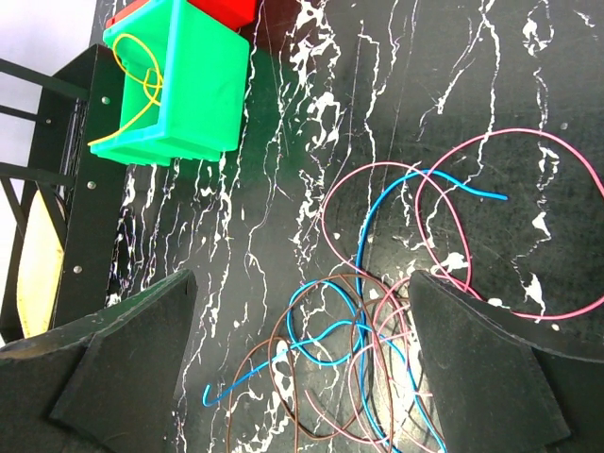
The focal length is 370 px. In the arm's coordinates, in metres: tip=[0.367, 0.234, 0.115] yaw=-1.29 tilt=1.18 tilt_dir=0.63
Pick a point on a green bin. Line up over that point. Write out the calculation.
Green bin: pixel (202, 56)
Where the gripper would land: (407, 285)
Gap right in the picture ≈ -0.133 m
Gap up in the picture ≈ 0.184 m
Picture right, in the arm's axes = (cos(yaw), sin(yaw)) = (cos(-1.29), sin(-1.29)) = (0.277, -0.961)
Picture up, in the arm's axes = (-sin(yaw), cos(yaw)) = (0.961, 0.277)
Move = gap right × picture right + gap up × picture up = -0.133 × (0.277, -0.961) + 0.184 × (0.961, 0.277) = (0.140, 0.179) m
New position = tip + move = (0.367, 0.234) + (0.140, 0.179) = (0.507, 0.413) m
Length of the move = √(0.140² + 0.179²) = 0.227 m
Lined up already (within 0.02 m)? 0.227 ≥ 0.02, so no
